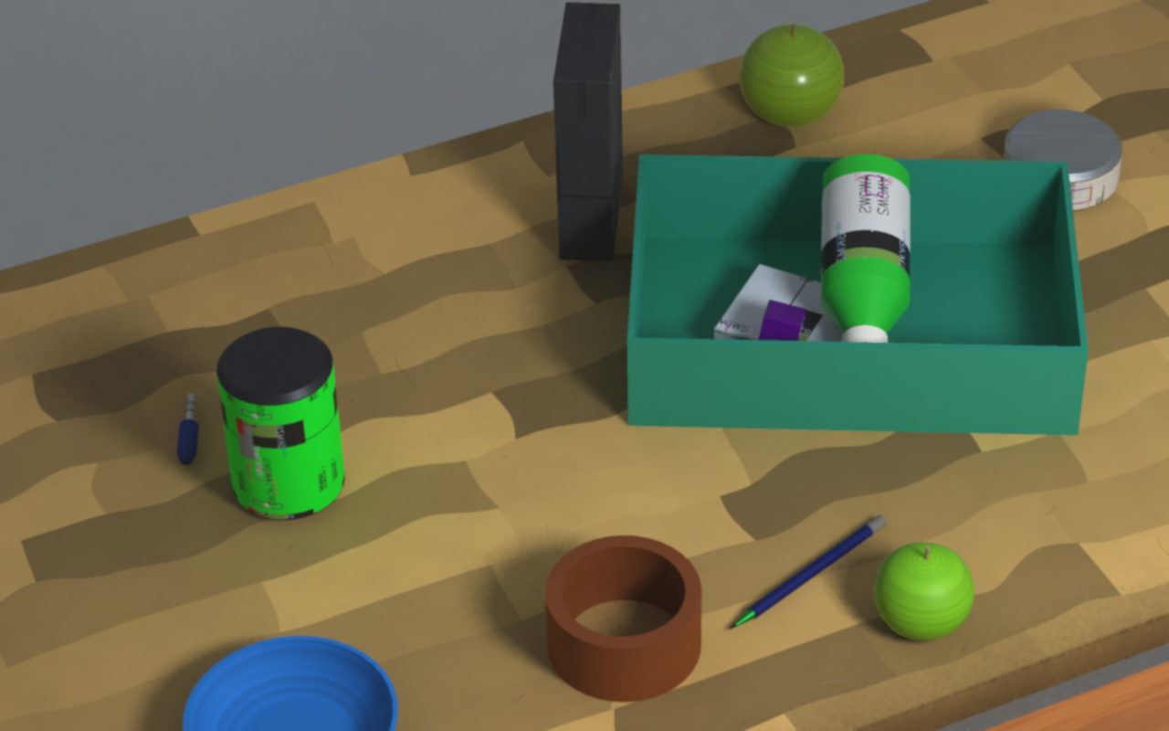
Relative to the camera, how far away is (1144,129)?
2.23 metres

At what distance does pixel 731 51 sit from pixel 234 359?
5.201 ft

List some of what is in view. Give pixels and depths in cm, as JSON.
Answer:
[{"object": "can", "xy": [281, 422], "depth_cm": 187.8}, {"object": "bottle", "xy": [865, 246], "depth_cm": 198.9}]

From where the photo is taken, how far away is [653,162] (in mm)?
2098

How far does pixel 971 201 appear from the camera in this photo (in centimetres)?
210.6

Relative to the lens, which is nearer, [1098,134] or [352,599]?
[352,599]

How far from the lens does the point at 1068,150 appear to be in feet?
7.08

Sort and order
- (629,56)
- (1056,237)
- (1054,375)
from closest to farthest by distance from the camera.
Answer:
(1054,375)
(1056,237)
(629,56)

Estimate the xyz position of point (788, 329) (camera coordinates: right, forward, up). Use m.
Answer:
(0.136, 1.985, 0.024)

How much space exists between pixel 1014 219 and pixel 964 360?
205mm

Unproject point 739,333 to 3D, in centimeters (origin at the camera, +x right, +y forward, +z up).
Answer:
(10.5, 202.3, 2.2)

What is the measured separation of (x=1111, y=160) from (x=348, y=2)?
150.7 centimetres

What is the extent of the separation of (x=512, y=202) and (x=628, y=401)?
256 mm

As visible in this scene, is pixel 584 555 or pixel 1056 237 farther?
pixel 1056 237

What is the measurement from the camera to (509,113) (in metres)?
3.31

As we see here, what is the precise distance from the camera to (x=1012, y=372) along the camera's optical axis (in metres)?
1.95

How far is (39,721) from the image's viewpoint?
1.82 m

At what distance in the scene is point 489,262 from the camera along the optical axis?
2.13 metres
